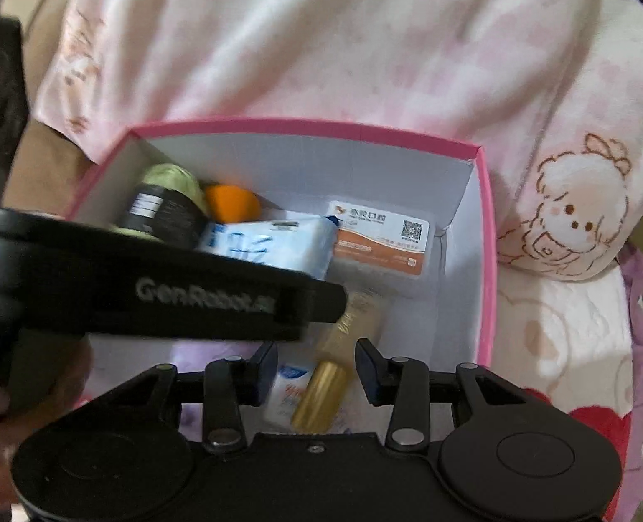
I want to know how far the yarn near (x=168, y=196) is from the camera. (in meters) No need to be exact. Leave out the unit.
0.22
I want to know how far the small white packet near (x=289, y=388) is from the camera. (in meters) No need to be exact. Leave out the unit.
0.19
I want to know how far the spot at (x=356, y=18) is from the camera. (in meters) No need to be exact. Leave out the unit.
0.16
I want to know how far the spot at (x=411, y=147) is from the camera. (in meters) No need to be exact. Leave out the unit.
0.18
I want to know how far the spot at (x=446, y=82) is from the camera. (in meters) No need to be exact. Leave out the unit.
0.16
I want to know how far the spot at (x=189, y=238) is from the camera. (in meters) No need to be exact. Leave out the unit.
0.23
